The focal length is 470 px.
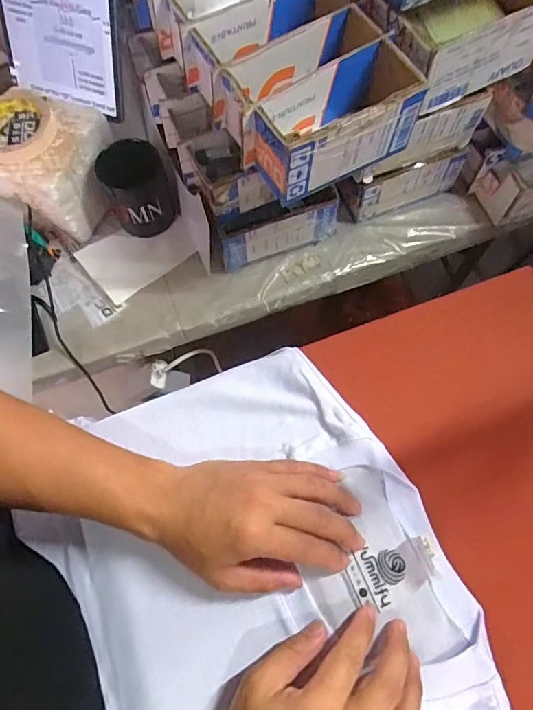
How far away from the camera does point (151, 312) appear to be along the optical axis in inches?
24.07

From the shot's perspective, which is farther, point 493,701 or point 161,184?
point 161,184

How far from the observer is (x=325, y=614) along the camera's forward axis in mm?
361

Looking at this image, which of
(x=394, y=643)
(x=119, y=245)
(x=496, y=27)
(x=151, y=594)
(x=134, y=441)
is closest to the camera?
(x=394, y=643)

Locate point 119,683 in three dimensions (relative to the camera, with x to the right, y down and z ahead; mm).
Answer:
(-109, 244, 352)

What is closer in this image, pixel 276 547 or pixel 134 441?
pixel 276 547

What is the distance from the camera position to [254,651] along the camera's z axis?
356 mm

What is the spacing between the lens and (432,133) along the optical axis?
1.822 ft

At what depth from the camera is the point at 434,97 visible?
50.8cm

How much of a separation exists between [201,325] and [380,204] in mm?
289

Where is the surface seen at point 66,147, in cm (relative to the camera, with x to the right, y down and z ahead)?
(-24.2, -25.2, 57.5)

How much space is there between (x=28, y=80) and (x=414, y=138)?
0.523 m

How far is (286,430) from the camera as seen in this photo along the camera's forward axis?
16.37 inches

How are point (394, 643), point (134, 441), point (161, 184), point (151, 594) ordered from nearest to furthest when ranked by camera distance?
point (394, 643) < point (151, 594) < point (134, 441) < point (161, 184)

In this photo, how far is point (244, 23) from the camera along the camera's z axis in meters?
0.487

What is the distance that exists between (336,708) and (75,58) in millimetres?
710

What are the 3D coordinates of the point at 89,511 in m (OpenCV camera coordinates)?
(-0.129, 0.114, 0.345)

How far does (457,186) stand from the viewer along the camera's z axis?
0.659 metres

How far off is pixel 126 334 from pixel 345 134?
0.351 meters

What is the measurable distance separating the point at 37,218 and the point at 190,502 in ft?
1.571

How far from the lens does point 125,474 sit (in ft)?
1.152

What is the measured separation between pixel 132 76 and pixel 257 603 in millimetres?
638

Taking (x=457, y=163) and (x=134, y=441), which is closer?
(x=134, y=441)
